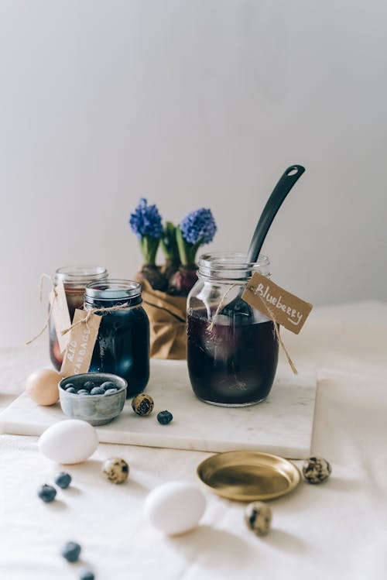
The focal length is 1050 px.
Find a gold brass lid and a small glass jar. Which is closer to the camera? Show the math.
Gold brass lid: at (248, 475), depth ≈ 100.7 cm
Small glass jar: at (229, 334), depth ≈ 113.6 cm
Compare the depths: 100.7 < 113.6
Closer: gold brass lid
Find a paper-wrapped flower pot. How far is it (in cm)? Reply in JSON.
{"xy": [166, 323], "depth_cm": 137.1}
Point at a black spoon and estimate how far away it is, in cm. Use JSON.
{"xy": [264, 230], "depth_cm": 114.7}
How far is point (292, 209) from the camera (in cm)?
180.9
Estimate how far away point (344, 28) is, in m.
1.738
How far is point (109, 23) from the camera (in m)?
1.649
